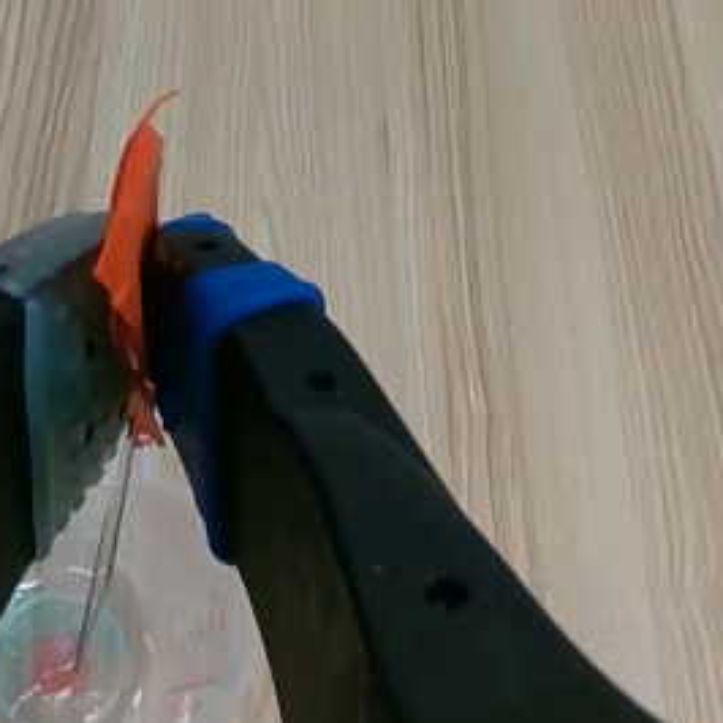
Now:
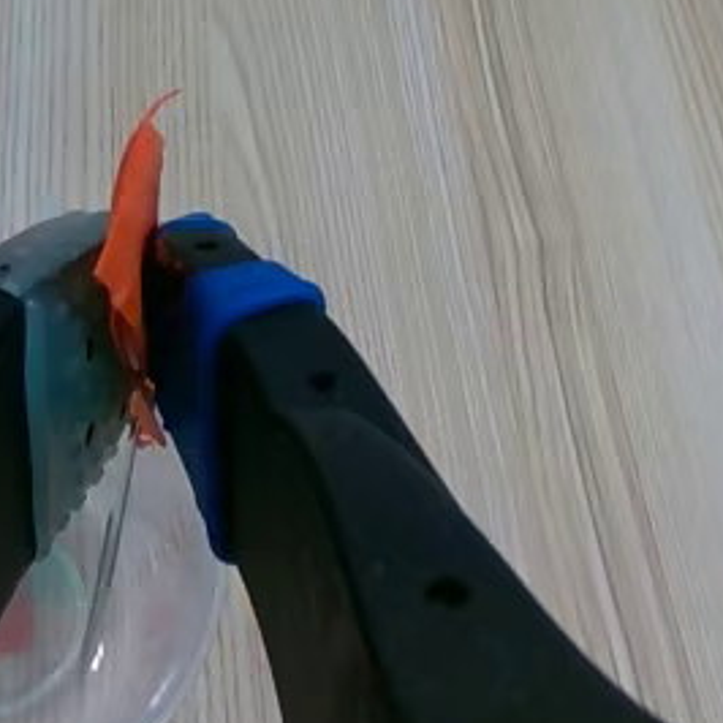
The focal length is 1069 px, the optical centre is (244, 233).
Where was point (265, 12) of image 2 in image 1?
[299, 207]
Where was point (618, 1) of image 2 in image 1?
[572, 225]
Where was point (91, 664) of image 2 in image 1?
[129, 706]
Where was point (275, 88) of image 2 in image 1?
[302, 271]
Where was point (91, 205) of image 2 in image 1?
hidden
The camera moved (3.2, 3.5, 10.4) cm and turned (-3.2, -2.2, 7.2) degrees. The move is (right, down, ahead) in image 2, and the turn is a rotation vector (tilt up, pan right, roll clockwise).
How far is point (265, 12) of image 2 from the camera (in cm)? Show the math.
In image 1: (299, 207)
Lens distortion: small
Without the rotation = (299, 207) rotated by (3.2, 2.2, -7.2) degrees = (333, 138)
Disparity in y = 138 - 12 = 126 px
Pixels from centre = 138 - 233 = -95 px
Depth = (focal length * move down - pixels from centre * move ahead) / disparity = (1069 * 3.5 - (-95) * 10.4) / 126 = (3741.5 - (-988)) / 126 = 4729.5 / 126 = 37.5 cm
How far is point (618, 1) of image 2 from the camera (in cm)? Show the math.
In image 1: (572, 225)
Lens distortion: small
Without the rotation = (572, 225) rotated by (3.2, 2.2, -7.2) degrees = (611, 121)
Disparity in y = 121 - 1 = 120 px
Pixels from centre = 121 - 233 = -112 px
Depth = (focal length * move down - pixels from centre * move ahead) / disparity = (1069 * 3.5 - (-112) * 10.4) / 120 = (3741.5 - (-1164.8)) / 120 = 4906.3 / 120 = 40.9 cm
